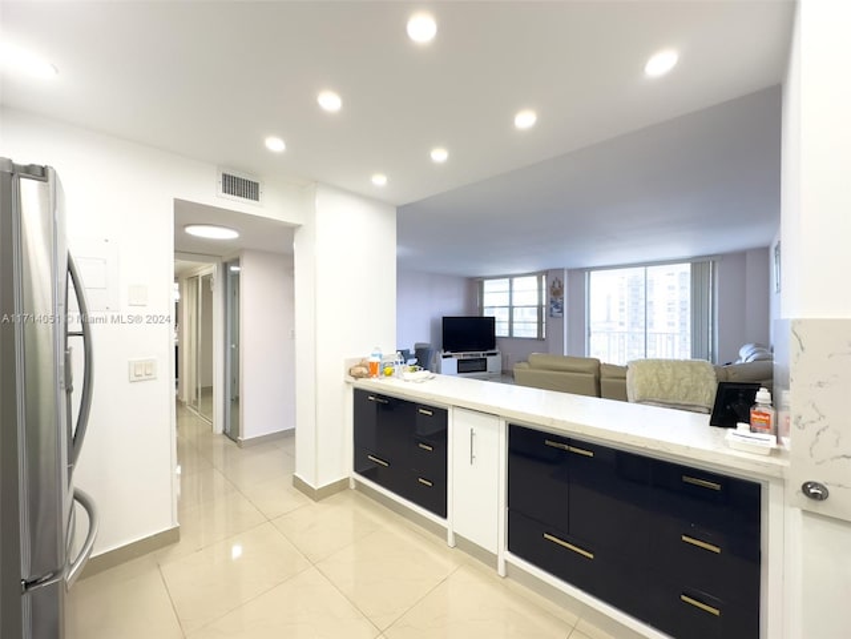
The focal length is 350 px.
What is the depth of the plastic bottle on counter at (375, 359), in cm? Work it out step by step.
Opposite edges: (376, 346), (372, 377)
True size: about 24.7 cm
Size in pixels = sqrt((376 - 372)^2 + (377 - 346)^2) = 31 px
Distance from the camera = focal length * true size / size in pixels = 350 * 24.7 / 31 = 278.9 cm
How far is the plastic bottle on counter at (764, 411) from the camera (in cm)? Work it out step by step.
Opposite edges: (763, 387), (761, 433)
True size: about 16.5 cm
Size in pixels = sqrt((763 - 761)^2 + (433 - 387)^2) = 46 px
Distance from the camera = focal length * true size / size in pixels = 350 * 16.5 / 46 = 125.5 cm
